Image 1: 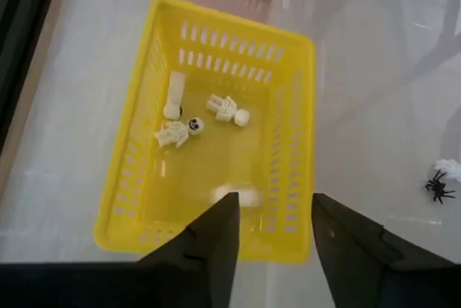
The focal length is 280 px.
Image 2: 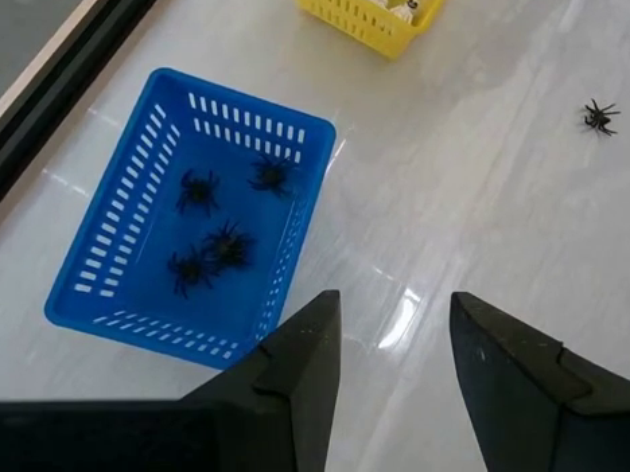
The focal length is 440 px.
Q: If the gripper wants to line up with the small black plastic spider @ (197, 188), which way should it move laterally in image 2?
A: left
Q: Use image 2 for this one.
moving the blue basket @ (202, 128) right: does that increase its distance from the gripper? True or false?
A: false
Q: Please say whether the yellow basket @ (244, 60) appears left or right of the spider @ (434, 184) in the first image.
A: left
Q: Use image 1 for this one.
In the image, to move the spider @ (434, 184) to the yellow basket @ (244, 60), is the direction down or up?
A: up
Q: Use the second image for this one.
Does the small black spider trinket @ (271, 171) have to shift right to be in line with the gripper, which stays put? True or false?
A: true
